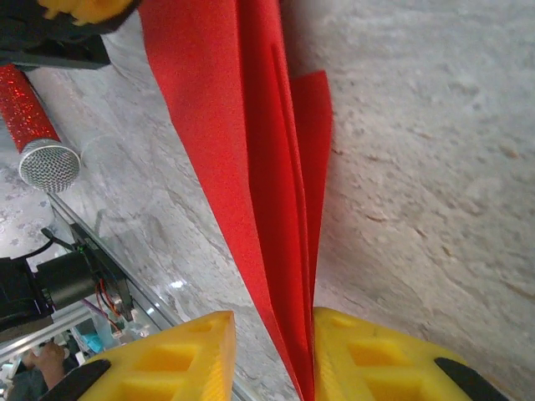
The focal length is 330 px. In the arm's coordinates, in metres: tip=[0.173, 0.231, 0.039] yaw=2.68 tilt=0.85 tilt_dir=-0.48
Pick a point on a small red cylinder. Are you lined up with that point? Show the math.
Small red cylinder: pixel (28, 124)
Spot straight below the gripper: (276, 321)
Offset right in the image ~ -0.359 m
Offset up in the image ~ 0.010 m
Image right, in the arm's axes = (cos(yaw), sin(yaw)) = (cos(2.68), sin(2.68)) = (-0.895, 0.445)
Image up, in the arm's axes = (-sin(yaw), cos(yaw)) = (-0.445, -0.895)
Move = offset right * image right + offset up * image up = -0.359 * (-0.895, 0.445) + 0.010 * (-0.445, -0.895) = (0.317, -0.169) m
Target = tip + move = (0.173, 0.231) + (0.317, -0.169) = (0.490, 0.062) m
Length of the move = sqrt(0.317**2 + (-0.169)**2) = 0.359 m
Lined up (within 0.02 m)? 0.359 >= 0.02, so no
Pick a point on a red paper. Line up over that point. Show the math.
Red paper: pixel (216, 52)
Spot straight below the gripper: (276, 321)
Offset right in the image ~ -0.037 m
Offset up in the image ~ 0.071 m
Image right, in the arm's axes = (cos(yaw), sin(yaw)) = (cos(2.68), sin(2.68)) = (-0.895, 0.445)
Image up, in the arm's axes = (-sin(yaw), cos(yaw)) = (-0.445, -0.895)
Move = offset right * image right + offset up * image up = -0.037 * (-0.895, 0.445) + 0.071 * (-0.445, -0.895) = (0.002, -0.080) m
Target = tip + move = (0.173, 0.231) + (0.002, -0.080) = (0.175, 0.151) m
Length of the move = sqrt(0.002**2 + (-0.080)**2) = 0.080 m
Lined up before moving (within 0.02 m)? 0.080 >= 0.02, so no
